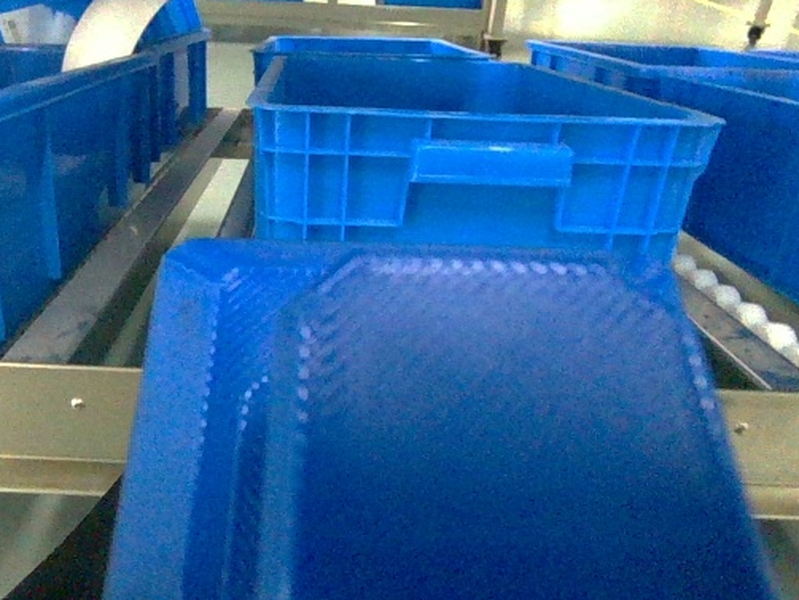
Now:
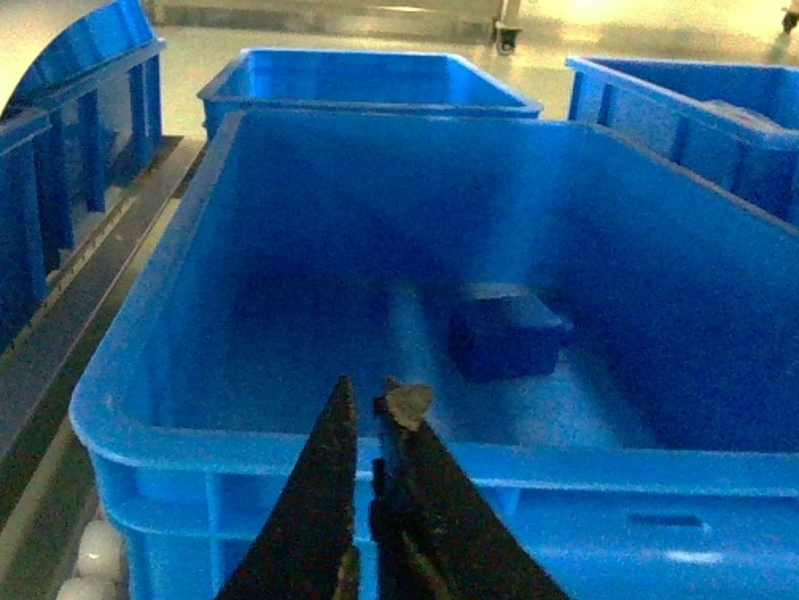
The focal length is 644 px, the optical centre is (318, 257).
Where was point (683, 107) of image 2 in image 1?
[597, 61]
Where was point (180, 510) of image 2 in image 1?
[292, 142]
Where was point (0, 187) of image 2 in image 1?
[133, 94]
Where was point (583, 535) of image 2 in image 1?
[457, 141]
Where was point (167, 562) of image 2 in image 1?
[283, 177]
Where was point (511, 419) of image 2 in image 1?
hidden
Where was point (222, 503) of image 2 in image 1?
[310, 137]
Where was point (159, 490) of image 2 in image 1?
[284, 134]
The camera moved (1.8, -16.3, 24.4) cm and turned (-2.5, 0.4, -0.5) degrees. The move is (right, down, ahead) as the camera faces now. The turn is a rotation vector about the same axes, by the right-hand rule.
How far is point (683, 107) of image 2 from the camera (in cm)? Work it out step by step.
In image 1: (597, 61)
Lens distortion: small
With the camera's turn undone = (597, 61) rotated by (2.5, -0.4, 0.5) degrees = (597, 33)
Shift in x = 597 - 683 = -86 px
Pixels from centre = 597 - 318 = 279 px
Depth = (focal length × move right - pixels from centre × move ahead) / shift = (644 × 1.8 - 279 × 24.4) / (-86) = (1159.2 - 6807.6) / (-86) = -5648.4 / (-86) = 65.7 cm
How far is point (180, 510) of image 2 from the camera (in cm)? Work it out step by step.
In image 1: (292, 142)
Lens distortion: small
With the camera's turn undone = (292, 142) rotated by (2.5, -0.4, 0.5) degrees = (288, 112)
Shift in y = 112 - 510 = -398 px
Pixels from centre = 112 - 257 = -145 px
Depth = (focal length × move down - pixels from centre × move ahead) / shift = (644 × (-16.3) - (-145) × 24.4) / (-398) = (-10497.2 - (-3538)) / (-398) = -6959.2 / (-398) = 17.5 cm
